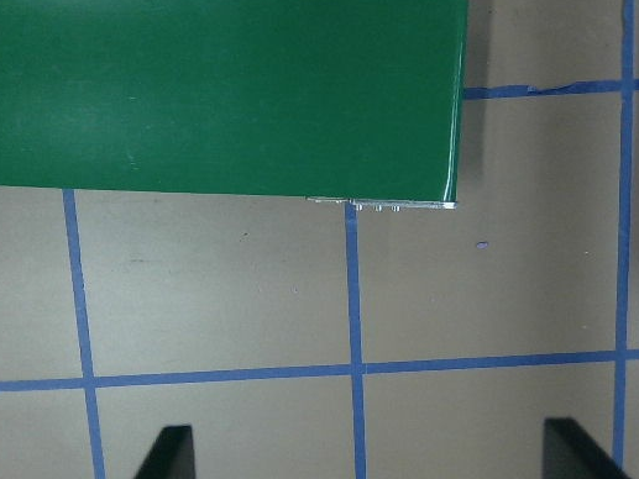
Prompt: between the point at column 459, row 235 and the point at column 190, row 46 which is further from camera
Response: The point at column 459, row 235

Prompt: For this image, determine the depth of the point at column 103, row 454. I need it in centimeters. Roughly is fine.
Response: ~55 cm

Prompt: At what distance from the camera does the point at column 476, row 126 appear (centimeters)? Roughly is fine.
Response: ~49 cm

Prompt: how far away is the point at column 231, row 359 from the camera in this shot
I need it in centimeters. Roughly is fine.
Response: ~53 cm

Prompt: How far back from the lens is the point at column 262, row 373 (centimeters)? Roughly is fine.
Response: ~53 cm

